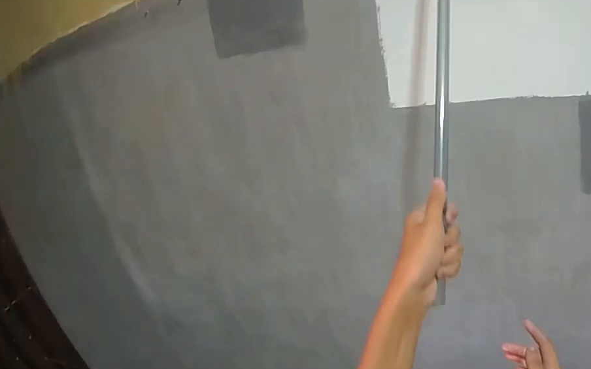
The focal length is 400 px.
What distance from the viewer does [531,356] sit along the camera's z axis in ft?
1.267

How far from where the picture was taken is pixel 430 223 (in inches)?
16.70

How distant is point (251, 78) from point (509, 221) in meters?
0.918

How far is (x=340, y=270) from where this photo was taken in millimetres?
1411

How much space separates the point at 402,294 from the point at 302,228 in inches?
38.19

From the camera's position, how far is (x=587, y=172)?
3.214 ft

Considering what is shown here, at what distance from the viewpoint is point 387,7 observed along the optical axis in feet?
3.167

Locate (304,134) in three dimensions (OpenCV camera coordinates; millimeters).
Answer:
(26, -148, 1196)

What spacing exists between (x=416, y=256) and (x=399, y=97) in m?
0.748

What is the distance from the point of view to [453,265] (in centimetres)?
43.0

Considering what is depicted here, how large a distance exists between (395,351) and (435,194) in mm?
188

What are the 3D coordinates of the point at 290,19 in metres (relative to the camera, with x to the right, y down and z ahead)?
(-0.034, -0.453, 1.065)

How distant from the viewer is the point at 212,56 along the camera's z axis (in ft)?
3.845

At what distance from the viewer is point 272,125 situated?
1219 millimetres

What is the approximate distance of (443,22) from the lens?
1.610 ft

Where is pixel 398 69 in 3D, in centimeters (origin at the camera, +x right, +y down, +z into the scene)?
(27.0, -31.4, 103.6)
